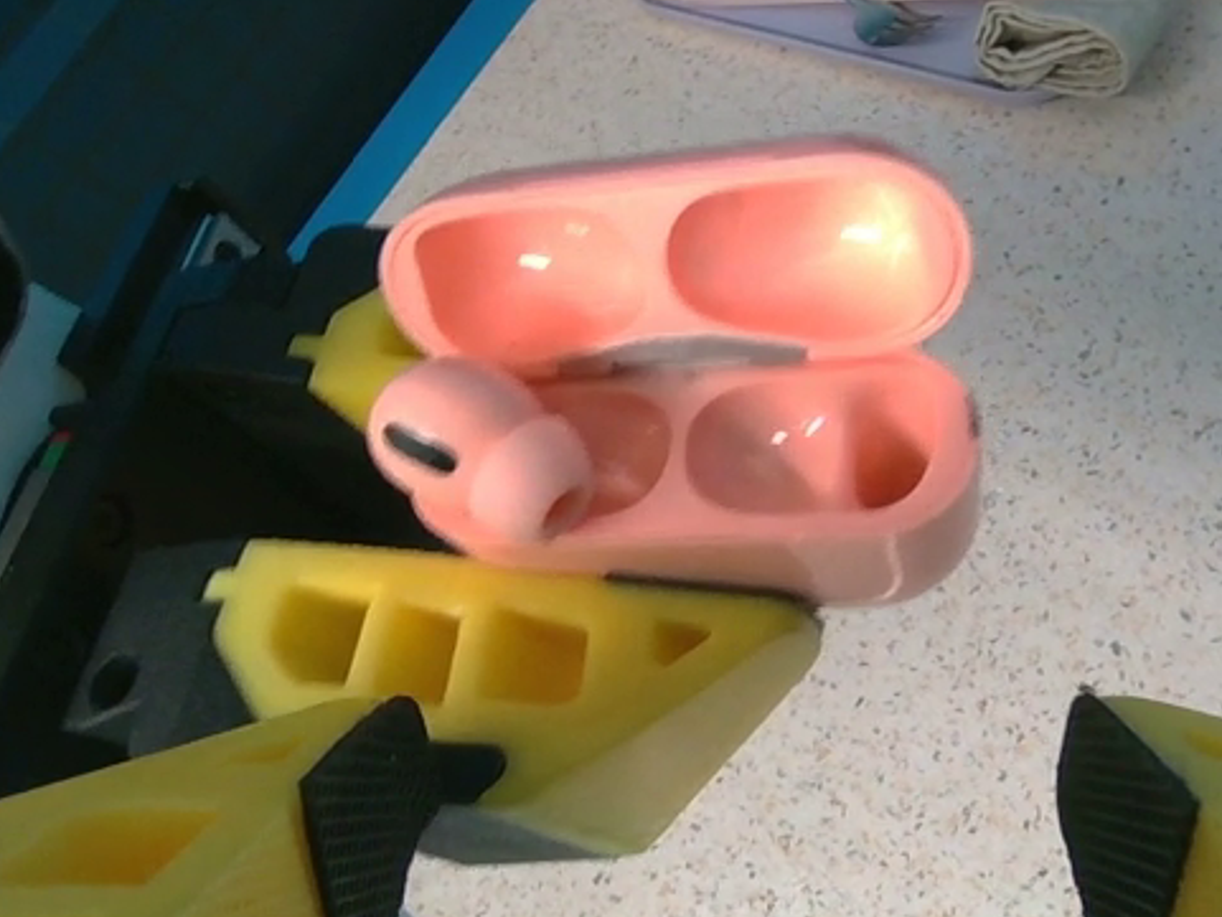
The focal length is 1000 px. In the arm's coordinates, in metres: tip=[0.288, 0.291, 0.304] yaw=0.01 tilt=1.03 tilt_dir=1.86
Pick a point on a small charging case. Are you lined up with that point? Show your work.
Small charging case: at (783, 494)
Spot straight below the gripper: (1105, 878)
Error right in the picture ≈ 0.006 m, ignoring height (the point only appears left of the landing spot because of the viewpoint)
Error up in the picture ≈ 0.023 m
Picture right, in the arm's axes = (cos(yaw), sin(yaw)) = (cos(0.01), sin(0.01)) = (1.000, 0.010)
Picture up, in the arm's axes = (-sin(yaw), cos(yaw)) = (-0.010, 1.000)
Move = error right × picture right + error up × picture up = 0.006 × (1.000, 0.010) + 0.023 × (-0.010, 1.000) = (0.006, 0.023) m
New position = tip + move = (0.288, 0.291) + (0.006, 0.023) = (0.294, 0.314) m
Distance to move = √(0.006² + 0.023²) = 0.024 m
Lined up (within 0.02 m)? 0.024 ≥ 0.02, so no
